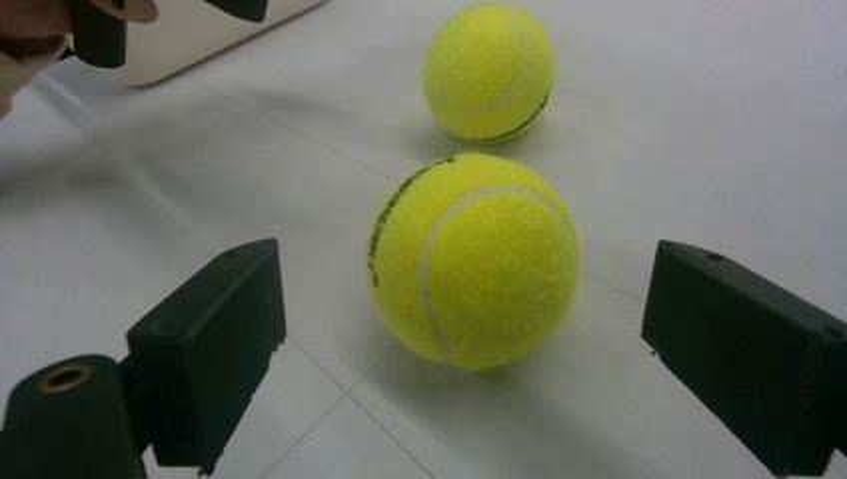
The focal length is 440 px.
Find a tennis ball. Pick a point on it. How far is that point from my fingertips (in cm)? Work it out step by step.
Where the fingertips would meet: at (457, 264), depth ~ 11.2 cm
Tennis ball: at (474, 248), depth ~ 10.9 cm
Forward = object depth - fingertip depth = 10.9 - 11.2 = -0.3 cm
Right of the fingertips ~ 0.4 cm
Down from the fingertips ~ -0.4 cm
Straight-line distance = sqrt(forward**2 + right**2 + down**2) = sqrt((-0.3)**2 + 0.4**2 + (-0.4)**2) = 0.6 cm
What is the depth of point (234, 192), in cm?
24.6
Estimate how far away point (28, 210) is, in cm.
26.7
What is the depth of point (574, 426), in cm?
13.2
